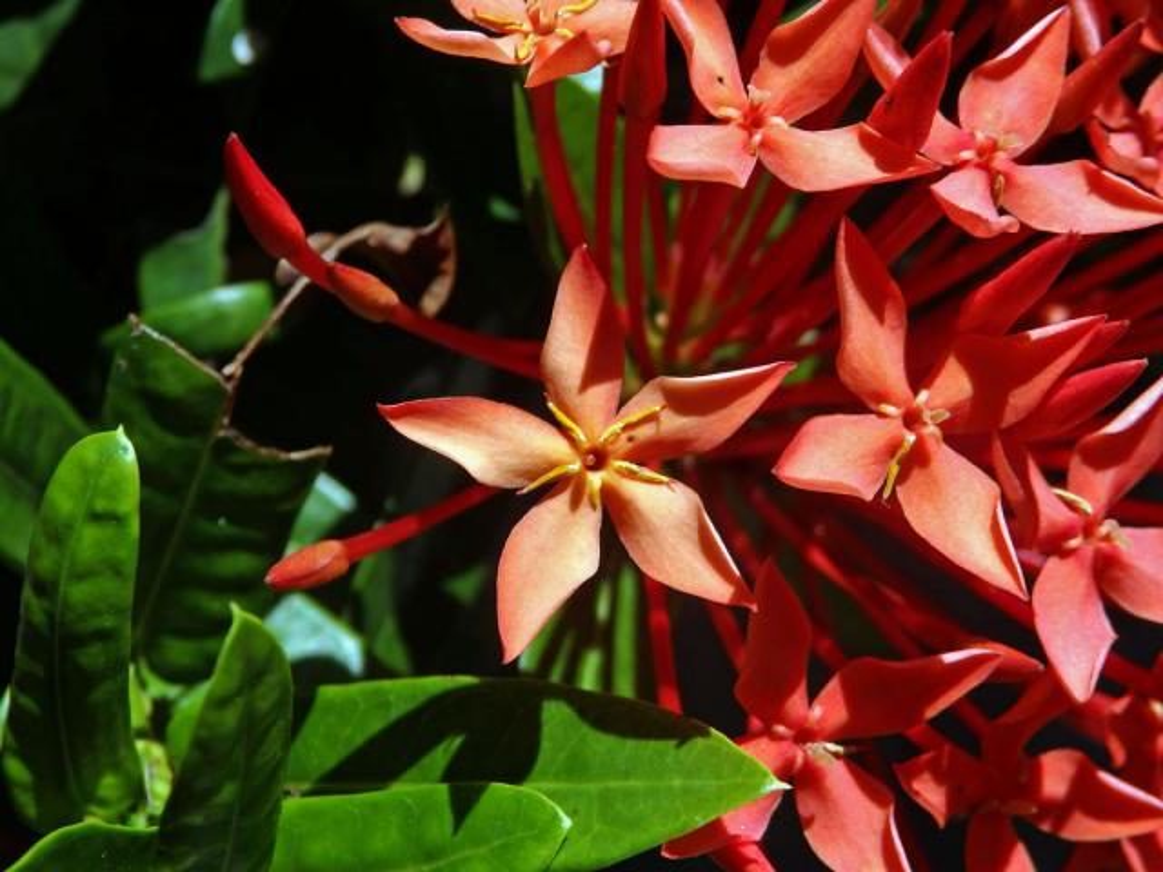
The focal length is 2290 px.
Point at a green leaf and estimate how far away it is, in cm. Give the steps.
Position in the image: (198, 504)
Edge pixels: (173, 344), (209, 671)
Size in pixels = sqrt((209 - 173)**2 + (671 - 344)**2) = 329 px
True size ~ 2.6 cm
Distance from the camera = focal length * true size / size in pixels = 2290 * 2.6 / 329 = 18.1 cm
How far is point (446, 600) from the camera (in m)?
0.218
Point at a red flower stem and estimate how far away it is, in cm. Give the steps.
Position in the image: (635, 238)
Edge pixels: (633, 117), (644, 376)
Size in pixels = sqrt((644 - 633)**2 + (376 - 117)**2) = 259 px
True size ~ 2.0 cm
Distance from the camera = focal length * true size / size in pixels = 2290 * 2.0 / 259 = 17.7 cm
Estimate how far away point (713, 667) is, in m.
0.245
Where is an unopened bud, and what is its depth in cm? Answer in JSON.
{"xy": [309, 567], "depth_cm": 16.2}
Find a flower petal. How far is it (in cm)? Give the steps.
Position in the image: (482, 436)
Edge pixels: (380, 409), (573, 460)
Size in pixels = sqrt((573 - 380)**2 + (460 - 409)**2) = 200 px
True size ~ 1.4 cm
Distance from the camera = focal length * true size / size in pixels = 2290 * 1.4 / 200 = 16.0 cm
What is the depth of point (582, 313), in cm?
16.0
